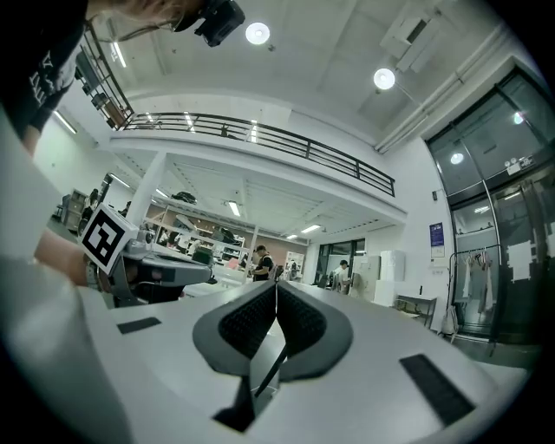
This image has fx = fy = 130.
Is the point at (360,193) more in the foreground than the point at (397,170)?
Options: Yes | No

Yes

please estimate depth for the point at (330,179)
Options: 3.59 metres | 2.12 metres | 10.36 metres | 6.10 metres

2.12 metres

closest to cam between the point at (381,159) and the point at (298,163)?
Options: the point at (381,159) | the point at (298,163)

the point at (298,163)

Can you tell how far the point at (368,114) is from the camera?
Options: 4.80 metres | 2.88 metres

2.88 metres

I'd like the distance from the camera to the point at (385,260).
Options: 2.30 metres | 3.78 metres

2.30 metres

